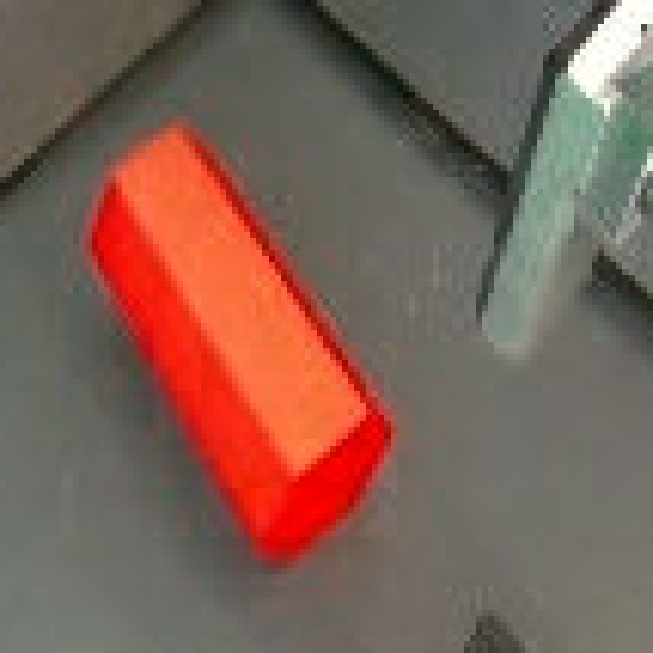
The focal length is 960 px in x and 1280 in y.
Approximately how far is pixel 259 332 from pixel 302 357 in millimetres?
14

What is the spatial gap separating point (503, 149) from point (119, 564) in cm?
17.7

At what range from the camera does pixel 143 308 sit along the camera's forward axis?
29.8 cm

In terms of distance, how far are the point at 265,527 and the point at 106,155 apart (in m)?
0.143

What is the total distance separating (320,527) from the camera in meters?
0.296

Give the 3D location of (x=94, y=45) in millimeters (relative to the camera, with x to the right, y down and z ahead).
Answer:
(-90, -81, 359)

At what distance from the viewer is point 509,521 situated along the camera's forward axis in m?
0.312

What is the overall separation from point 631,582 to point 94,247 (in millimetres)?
187

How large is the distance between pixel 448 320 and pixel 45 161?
157 millimetres

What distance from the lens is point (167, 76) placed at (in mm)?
378

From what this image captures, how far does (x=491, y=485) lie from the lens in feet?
1.038

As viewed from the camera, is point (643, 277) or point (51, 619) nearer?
point (51, 619)

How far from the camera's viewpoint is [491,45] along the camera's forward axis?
358 millimetres

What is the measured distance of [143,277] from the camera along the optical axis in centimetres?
29.6

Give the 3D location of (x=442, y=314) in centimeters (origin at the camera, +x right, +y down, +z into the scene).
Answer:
(4.0, -0.4, 34.2)

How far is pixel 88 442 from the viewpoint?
1.018 ft

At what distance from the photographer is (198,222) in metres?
0.295

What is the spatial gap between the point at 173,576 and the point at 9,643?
51 millimetres

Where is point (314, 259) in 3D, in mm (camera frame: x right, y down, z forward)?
(-5, -19, 347)
